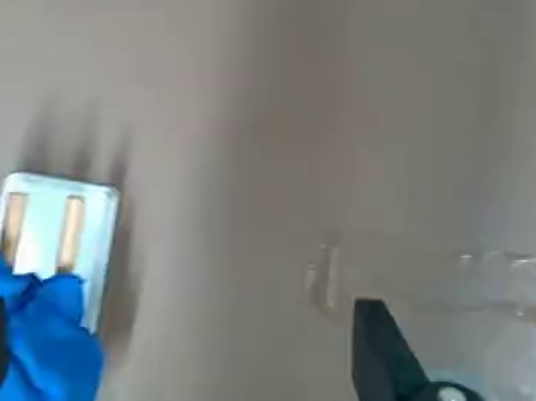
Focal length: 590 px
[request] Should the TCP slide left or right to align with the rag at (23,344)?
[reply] left
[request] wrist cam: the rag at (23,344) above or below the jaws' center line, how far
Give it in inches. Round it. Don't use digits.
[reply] down by five inches
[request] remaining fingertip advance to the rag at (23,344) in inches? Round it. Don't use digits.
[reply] nine inches
